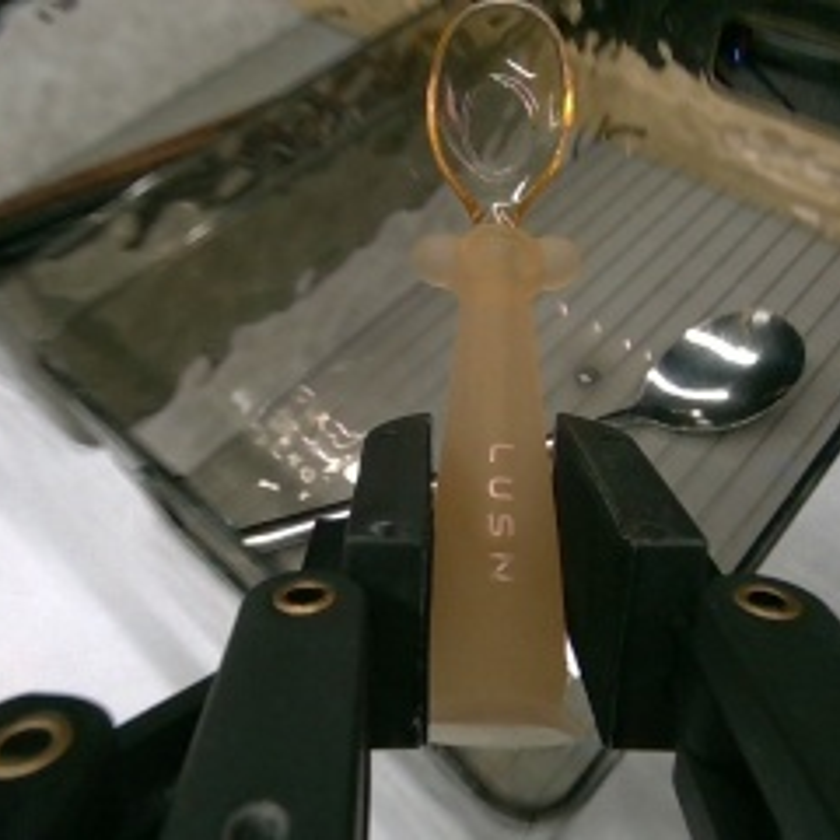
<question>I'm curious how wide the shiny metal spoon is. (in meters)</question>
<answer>My estimate is 0.033 m.</answer>
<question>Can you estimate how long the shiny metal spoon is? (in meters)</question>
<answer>It's about 0.048 m long.</answer>
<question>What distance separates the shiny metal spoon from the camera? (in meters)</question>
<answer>Looks like 0.227 m.</answer>
